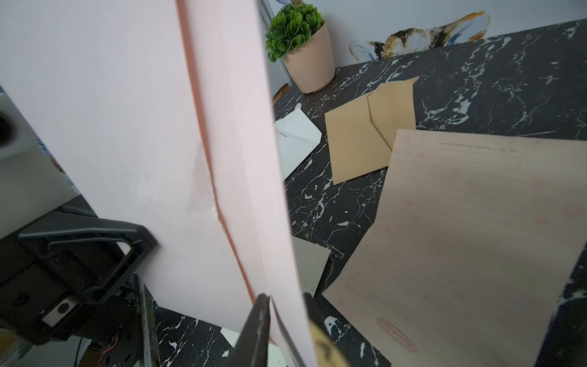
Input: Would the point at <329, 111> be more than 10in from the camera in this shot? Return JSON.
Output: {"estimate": true}
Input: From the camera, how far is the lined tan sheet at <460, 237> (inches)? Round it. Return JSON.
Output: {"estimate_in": 7}
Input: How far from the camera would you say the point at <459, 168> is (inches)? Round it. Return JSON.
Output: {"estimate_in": 7}
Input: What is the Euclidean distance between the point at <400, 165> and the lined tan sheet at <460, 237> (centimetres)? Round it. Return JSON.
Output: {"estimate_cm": 8}
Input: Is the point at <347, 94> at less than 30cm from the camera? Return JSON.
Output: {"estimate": false}
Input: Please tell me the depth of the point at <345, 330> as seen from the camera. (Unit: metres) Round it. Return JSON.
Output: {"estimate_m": 0.20}
